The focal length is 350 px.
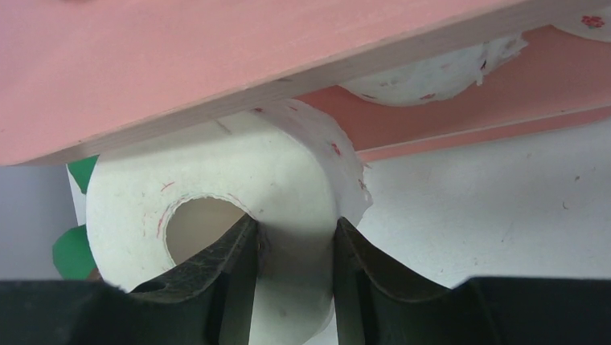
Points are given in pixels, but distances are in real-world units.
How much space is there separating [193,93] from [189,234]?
81mm

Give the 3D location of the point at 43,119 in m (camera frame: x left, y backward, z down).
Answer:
(0.079, -0.104, -0.016)

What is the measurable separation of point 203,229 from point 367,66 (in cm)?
10.3

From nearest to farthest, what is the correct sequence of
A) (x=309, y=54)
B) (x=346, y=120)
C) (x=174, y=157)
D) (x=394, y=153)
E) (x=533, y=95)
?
(x=309, y=54)
(x=174, y=157)
(x=533, y=95)
(x=346, y=120)
(x=394, y=153)

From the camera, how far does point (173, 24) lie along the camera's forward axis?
79mm

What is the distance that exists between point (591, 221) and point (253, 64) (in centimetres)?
39.4

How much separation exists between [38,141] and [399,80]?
0.14 metres

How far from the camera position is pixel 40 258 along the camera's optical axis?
645 mm

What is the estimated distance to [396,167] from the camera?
413 millimetres

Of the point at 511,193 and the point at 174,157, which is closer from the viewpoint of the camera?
the point at 174,157

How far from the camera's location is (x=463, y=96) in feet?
0.67

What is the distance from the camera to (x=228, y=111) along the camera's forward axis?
8.8 cm

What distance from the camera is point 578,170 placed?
33.9 cm

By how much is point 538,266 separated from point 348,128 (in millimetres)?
269

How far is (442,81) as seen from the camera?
17.4cm

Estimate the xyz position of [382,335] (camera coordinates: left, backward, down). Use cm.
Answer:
(-1.2, -5.5, 2.6)

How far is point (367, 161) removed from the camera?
42.5 cm

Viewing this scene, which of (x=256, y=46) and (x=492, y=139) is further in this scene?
(x=492, y=139)

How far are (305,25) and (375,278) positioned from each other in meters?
0.06

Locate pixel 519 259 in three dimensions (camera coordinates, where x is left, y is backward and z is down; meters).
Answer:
(-0.222, -0.360, 0.090)

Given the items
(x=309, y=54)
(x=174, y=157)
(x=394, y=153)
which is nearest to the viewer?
(x=309, y=54)

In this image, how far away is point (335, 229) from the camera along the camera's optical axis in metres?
0.13

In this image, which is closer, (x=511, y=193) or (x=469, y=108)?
(x=469, y=108)
